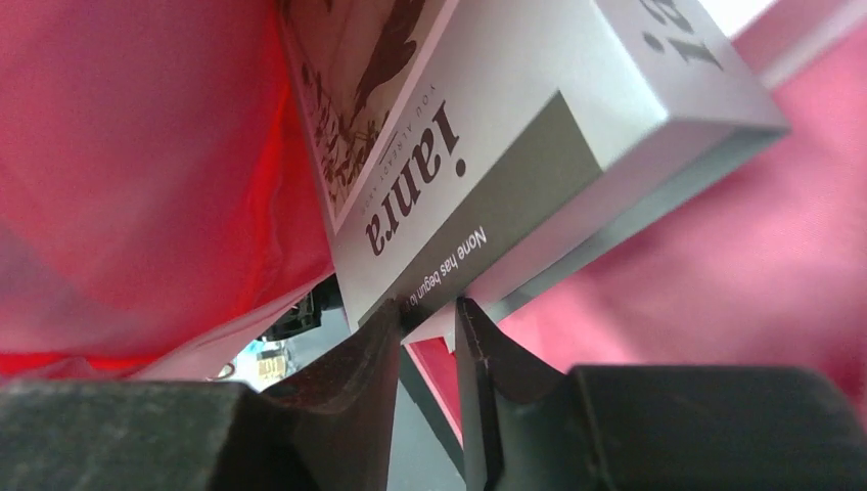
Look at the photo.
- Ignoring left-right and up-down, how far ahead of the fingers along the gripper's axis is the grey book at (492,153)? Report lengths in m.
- That'd be 0.006 meters.
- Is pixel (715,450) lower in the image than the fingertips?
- Yes.
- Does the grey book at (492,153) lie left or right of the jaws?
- Right.
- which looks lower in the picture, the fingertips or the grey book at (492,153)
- In the picture, the fingertips appear lower than the grey book at (492,153).
